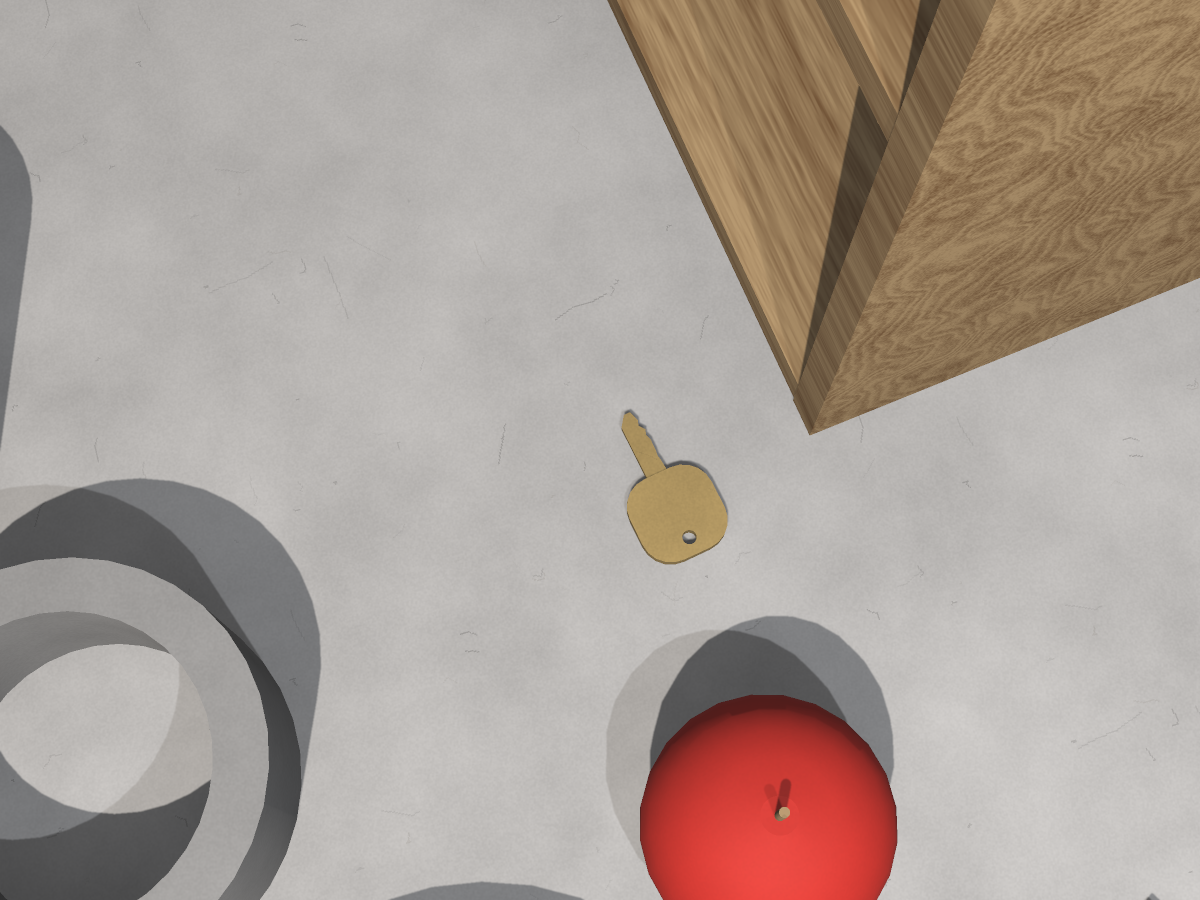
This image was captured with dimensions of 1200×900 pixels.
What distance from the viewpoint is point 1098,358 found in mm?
492

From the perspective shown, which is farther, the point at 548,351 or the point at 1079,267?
the point at 548,351

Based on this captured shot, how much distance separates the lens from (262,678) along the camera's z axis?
43.6cm

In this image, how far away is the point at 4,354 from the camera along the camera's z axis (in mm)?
491

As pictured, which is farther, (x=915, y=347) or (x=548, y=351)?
(x=548, y=351)

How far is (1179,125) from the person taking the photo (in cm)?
35.7

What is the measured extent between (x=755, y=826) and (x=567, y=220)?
192 millimetres

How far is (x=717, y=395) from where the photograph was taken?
0.489 meters

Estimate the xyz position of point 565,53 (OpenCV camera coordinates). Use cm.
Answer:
(-1.0, -12.0, 51.9)

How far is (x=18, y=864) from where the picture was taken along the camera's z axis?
0.452 m

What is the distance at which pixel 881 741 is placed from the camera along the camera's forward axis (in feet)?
1.516

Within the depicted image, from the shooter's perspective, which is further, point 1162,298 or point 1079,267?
point 1162,298

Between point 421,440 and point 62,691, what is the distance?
0.118 m

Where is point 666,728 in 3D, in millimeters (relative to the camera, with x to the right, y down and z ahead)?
(18, 75, 463)

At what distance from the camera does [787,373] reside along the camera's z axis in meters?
0.485

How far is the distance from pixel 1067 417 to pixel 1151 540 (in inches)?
1.62

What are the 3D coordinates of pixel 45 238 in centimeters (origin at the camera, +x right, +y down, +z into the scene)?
(-16.2, -6.2, 50.1)

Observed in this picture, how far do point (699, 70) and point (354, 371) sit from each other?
0.134 m

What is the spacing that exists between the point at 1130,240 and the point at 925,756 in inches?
5.72

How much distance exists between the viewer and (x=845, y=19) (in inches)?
12.98

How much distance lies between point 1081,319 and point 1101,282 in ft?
0.106
